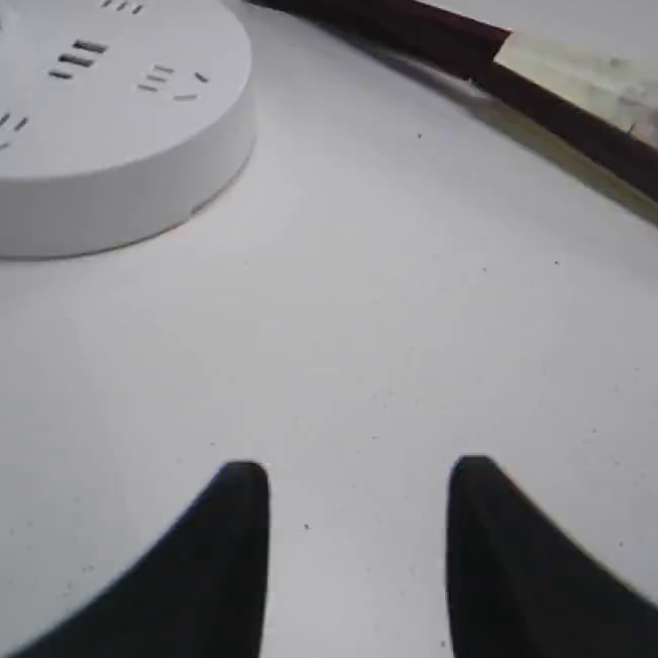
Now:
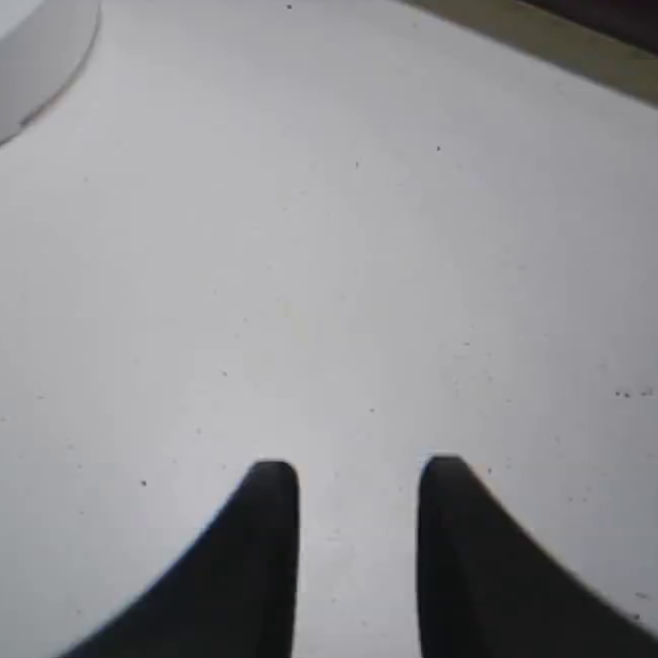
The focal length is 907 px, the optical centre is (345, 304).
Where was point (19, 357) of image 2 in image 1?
[190, 408]
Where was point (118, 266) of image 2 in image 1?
[275, 339]
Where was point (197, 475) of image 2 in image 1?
[353, 524]
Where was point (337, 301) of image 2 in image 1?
[473, 385]
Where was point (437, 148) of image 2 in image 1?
[555, 265]
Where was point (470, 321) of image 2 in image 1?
[594, 413]
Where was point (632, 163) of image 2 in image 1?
out of view
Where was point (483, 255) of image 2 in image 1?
[602, 358]
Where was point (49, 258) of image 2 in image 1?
[214, 327]
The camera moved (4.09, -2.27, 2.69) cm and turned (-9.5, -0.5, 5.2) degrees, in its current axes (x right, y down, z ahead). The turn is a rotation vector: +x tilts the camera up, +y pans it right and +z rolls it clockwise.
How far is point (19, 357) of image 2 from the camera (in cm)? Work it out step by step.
In image 1: (190, 408)
Lens distortion: small
Corrected for the turn = (190, 408) rotated by (9.5, 0.5, -5.2) degrees = (202, 270)
Parallax in x = 202 − 19 = 183 px
Pixels from centre = 202 − 345 = -143 px
Depth = (focal length × move right − pixels from centre × move ahead) ÷ parallax = (907 × 4.09 − (-143) × 2.69) ÷ 183 = (3709.63 − (-384.67)) ÷ 183 = 4094.3 ÷ 183 = 22.4 cm
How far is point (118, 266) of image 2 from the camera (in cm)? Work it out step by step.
In image 1: (275, 339)
Lens distortion: small
Corrected for the turn = (275, 339) rotated by (9.5, 0.5, -5.2) degrees = (279, 194)
Parallax in x = 279 − 118 = 161 px
Pixels from centre = 279 − 345 = -66 px
Depth = (focal length × move right − pixels from centre × move ahead) ÷ parallax = (907 × 4.09 − (-66) × 2.69) ÷ 161 = (3709.63 − (-177.54)) ÷ 161 = 3887.17 ÷ 161 = 24.1 cm
